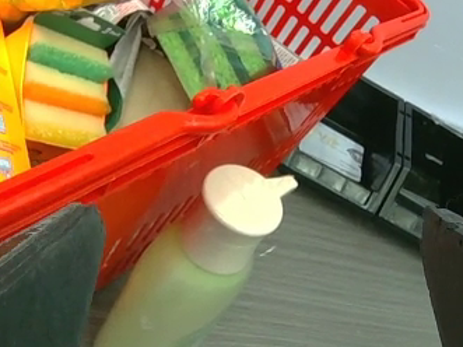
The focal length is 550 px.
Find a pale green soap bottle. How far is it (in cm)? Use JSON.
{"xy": [192, 273], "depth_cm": 30.5}
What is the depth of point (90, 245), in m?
0.140
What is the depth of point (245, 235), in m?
0.284
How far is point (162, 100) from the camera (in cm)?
40.0
